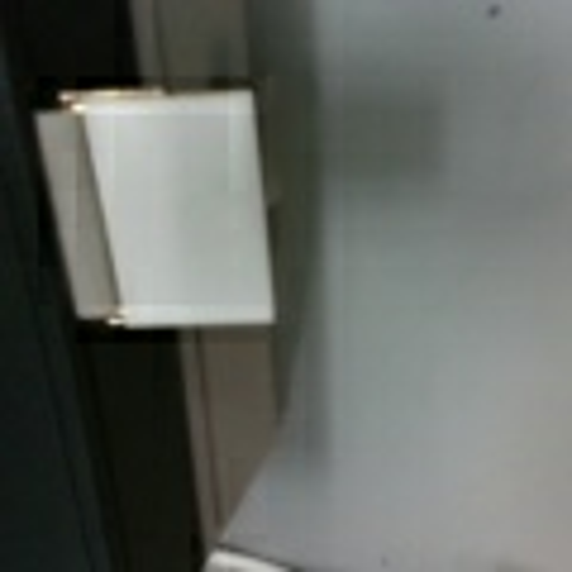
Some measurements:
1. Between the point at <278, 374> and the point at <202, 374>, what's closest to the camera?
point at <202, 374>
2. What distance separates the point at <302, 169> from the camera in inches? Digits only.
9.6
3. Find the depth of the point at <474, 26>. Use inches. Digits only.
8.3
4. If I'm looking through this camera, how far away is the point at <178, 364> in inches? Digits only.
7.8
